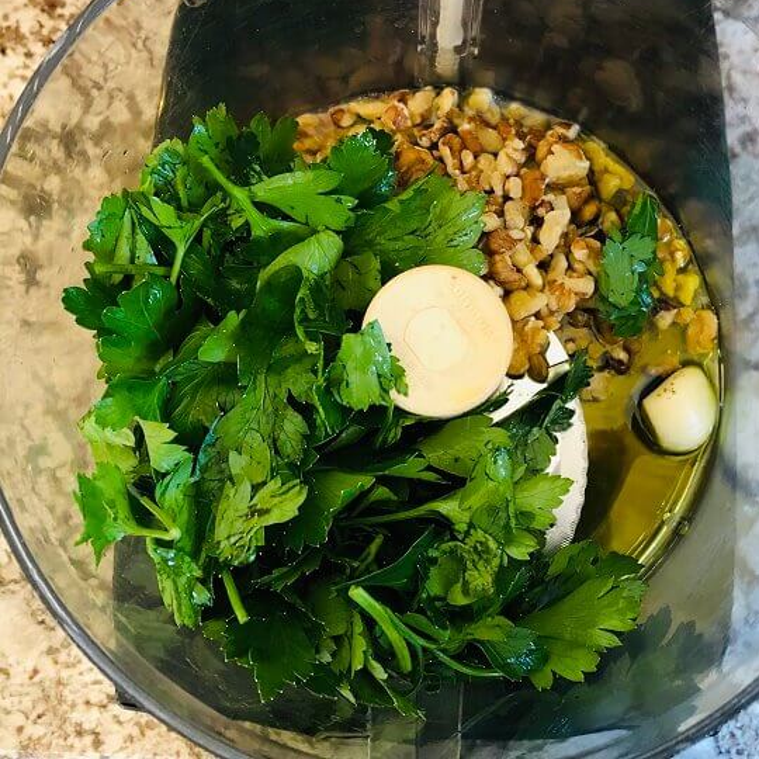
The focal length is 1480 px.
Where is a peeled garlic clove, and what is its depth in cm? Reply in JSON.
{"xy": [680, 411], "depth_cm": 40.2}
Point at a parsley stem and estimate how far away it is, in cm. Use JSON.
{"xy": [384, 626], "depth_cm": 33.0}
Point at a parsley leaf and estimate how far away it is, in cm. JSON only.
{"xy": [630, 270], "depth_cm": 40.2}
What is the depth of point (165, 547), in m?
0.326
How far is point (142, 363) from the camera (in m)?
0.336
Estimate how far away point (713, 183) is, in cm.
40.3
